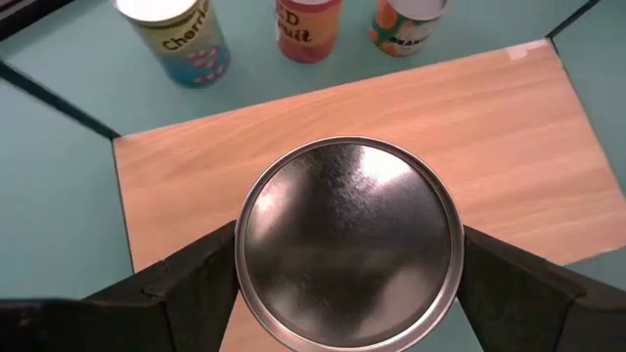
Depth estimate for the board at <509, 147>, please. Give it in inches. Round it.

About 11 inches

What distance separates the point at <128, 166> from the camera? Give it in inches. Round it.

About 10 inches

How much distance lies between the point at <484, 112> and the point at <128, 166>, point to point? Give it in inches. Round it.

About 12 inches

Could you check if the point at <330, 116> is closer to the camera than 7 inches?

No

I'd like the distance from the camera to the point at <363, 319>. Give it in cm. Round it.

About 9 centimetres

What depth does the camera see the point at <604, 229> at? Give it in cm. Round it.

About 26 centimetres

